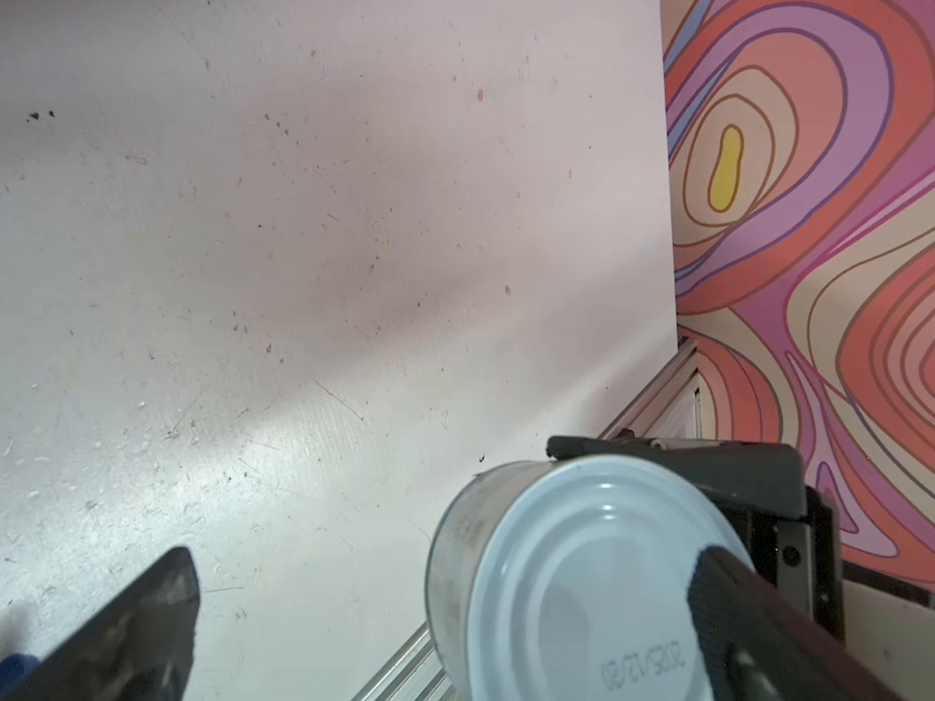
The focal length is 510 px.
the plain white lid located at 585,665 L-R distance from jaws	0.032 meters right
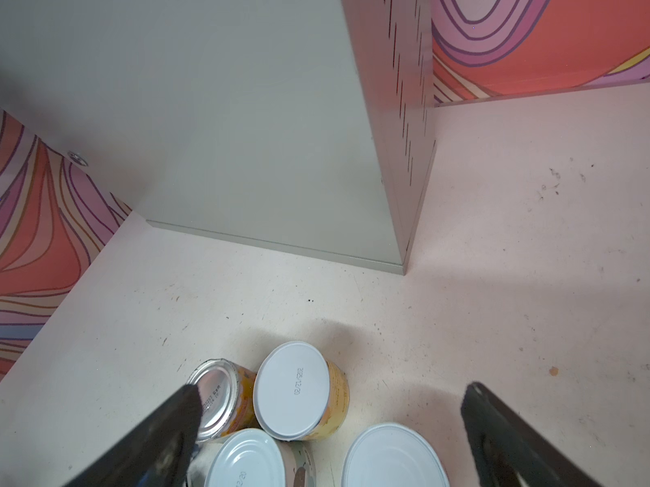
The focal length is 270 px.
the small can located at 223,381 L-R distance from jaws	0.098 meters left
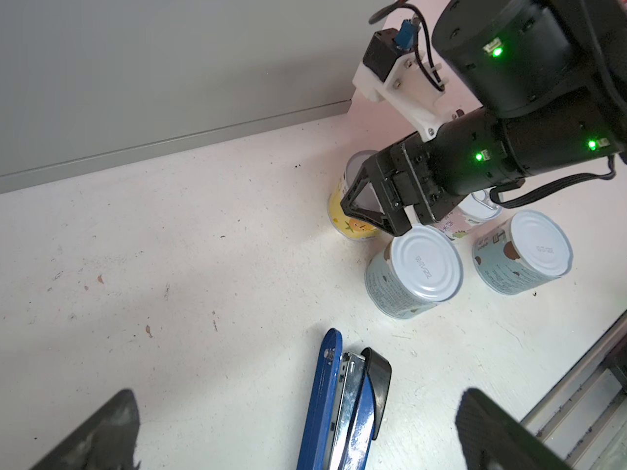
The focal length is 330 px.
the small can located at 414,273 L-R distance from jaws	0.110 meters right
